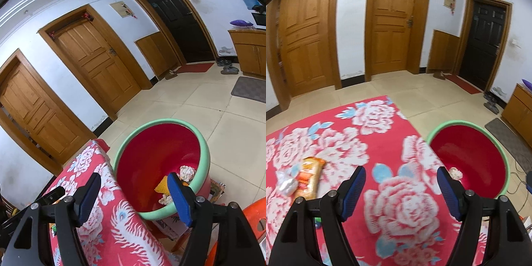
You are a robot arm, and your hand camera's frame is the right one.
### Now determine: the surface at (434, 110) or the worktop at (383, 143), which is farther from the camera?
I'd go with the surface at (434, 110).

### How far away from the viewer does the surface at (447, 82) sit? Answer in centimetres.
I'd estimate 196.8 centimetres.

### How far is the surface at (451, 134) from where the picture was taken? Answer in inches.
13.5 inches from the camera.

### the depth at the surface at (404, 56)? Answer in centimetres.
I'd estimate 197.0 centimetres.

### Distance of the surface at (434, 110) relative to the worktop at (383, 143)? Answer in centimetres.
Roughly 116.2 centimetres.

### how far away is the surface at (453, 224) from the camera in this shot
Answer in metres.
The depth is 0.145 metres.

